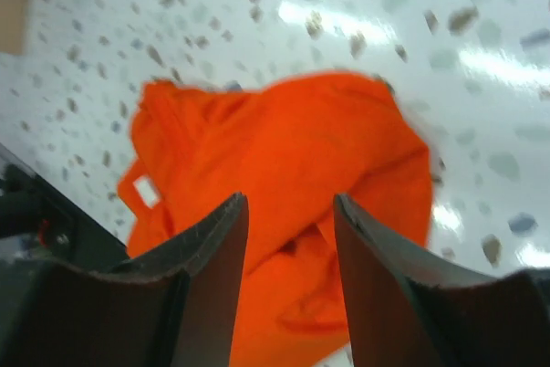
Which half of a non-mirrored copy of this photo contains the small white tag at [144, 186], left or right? Left
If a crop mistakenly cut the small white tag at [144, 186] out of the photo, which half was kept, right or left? Right
